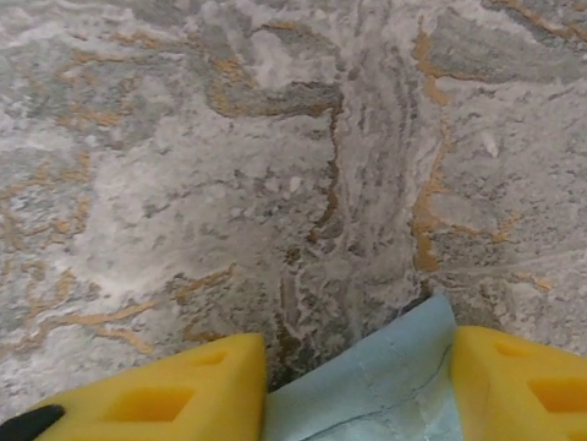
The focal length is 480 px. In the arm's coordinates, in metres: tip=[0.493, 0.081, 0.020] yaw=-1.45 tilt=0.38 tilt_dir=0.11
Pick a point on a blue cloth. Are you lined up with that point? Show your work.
Blue cloth: at (379, 404)
Spot straight below the gripper: (360, 353)
Gap right in the image ≈ 0.003 m
Gap up in the image ≈ -0.008 m
Image right, in the arm's axes = (cos(yaw), sin(yaw)) = (cos(-1.45), sin(-1.45)) = (0.121, -0.993)
Image up, in the arm's axes = (-sin(yaw), cos(yaw)) = (0.993, 0.121)
Move = gap right × image right + gap up × image up = 0.003 × (0.121, -0.993) + (-0.008) × (0.993, 0.121) = (-0.008, -0.004) m
Goal = tip + move = (0.493, 0.081) + (-0.008, -0.004) = (0.485, 0.077) m
Distance to move = √((-0.008)² + (-0.004)²) = 0.009 m
Lined up (within 0.02 m)? 0.009 < 0.02, so yes
